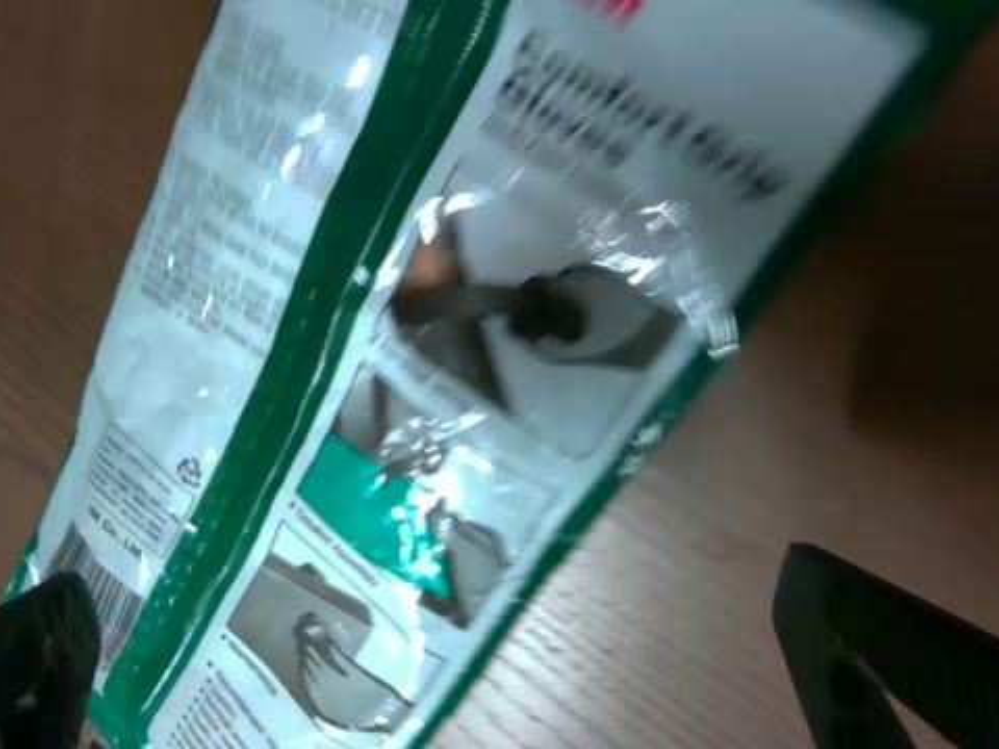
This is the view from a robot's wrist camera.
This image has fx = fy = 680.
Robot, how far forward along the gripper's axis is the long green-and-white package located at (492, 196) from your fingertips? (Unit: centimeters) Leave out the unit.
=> 5.9
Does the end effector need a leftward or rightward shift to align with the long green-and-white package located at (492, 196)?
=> right
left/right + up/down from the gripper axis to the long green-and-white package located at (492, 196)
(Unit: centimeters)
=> right by 1.4, then up by 4.8
